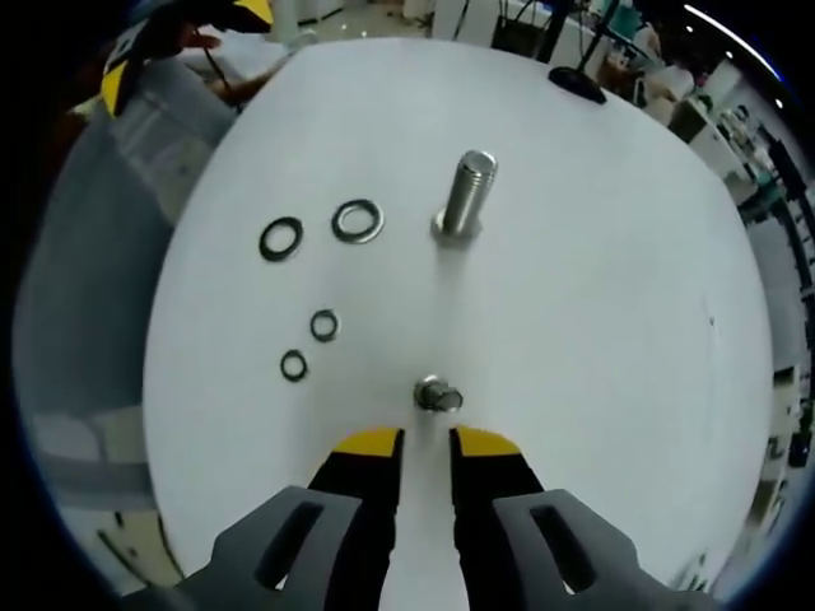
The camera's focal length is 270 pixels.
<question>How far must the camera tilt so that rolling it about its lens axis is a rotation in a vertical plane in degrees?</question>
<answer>74°.</answer>
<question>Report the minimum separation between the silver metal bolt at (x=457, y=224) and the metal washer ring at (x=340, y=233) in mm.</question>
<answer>32 mm.</answer>
